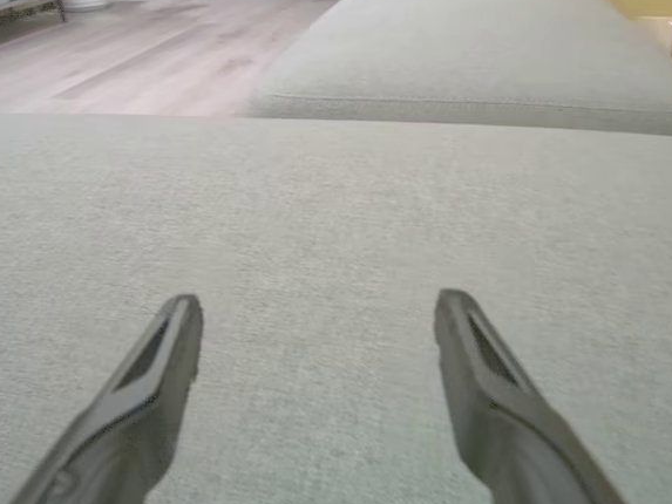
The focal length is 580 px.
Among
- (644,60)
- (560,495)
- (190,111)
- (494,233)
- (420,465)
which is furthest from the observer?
(190,111)

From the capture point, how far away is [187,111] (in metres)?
1.726

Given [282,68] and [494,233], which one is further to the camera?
[282,68]

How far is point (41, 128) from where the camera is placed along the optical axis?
1.544 feet

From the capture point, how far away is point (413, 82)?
2.236 feet

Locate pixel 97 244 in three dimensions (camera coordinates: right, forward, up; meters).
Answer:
(-0.126, 0.300, 0.004)

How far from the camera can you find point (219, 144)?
1.371 feet

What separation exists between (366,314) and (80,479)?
186 mm

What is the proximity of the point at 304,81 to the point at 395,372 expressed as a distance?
550 millimetres

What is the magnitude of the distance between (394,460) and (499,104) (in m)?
0.536

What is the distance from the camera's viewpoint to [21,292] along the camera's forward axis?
0.880ft

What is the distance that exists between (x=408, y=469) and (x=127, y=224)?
0.207 meters

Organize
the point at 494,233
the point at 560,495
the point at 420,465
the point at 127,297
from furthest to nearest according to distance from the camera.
the point at 494,233 → the point at 127,297 → the point at 420,465 → the point at 560,495

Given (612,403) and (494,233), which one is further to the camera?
(494,233)

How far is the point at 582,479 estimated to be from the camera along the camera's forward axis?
7.0 cm

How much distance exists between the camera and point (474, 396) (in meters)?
0.086

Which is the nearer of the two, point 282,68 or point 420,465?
point 420,465

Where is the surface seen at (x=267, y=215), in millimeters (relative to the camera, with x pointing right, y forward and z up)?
(-38, 320, 20)

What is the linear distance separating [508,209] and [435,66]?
1.418ft

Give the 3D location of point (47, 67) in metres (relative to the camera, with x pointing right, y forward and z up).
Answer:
(-1.119, 2.199, 0.717)

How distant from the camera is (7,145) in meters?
0.433

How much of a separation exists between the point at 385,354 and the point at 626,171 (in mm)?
235

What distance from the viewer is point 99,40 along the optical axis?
2.588m
